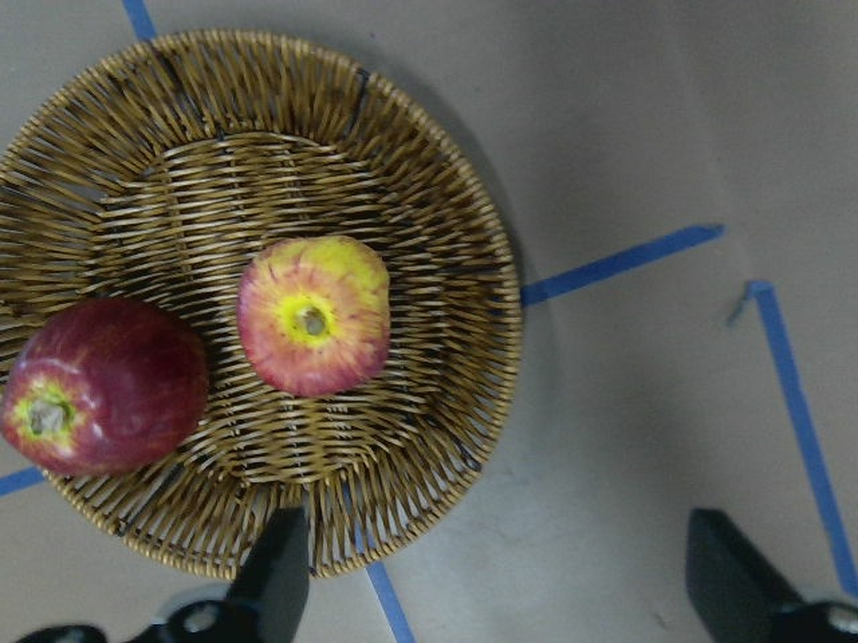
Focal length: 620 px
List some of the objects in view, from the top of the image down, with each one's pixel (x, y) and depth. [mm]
1. brown wicker basket: [170, 161], 297 mm
2. red apple: [314, 314], 248 mm
3. red apple: [106, 386], 247 mm

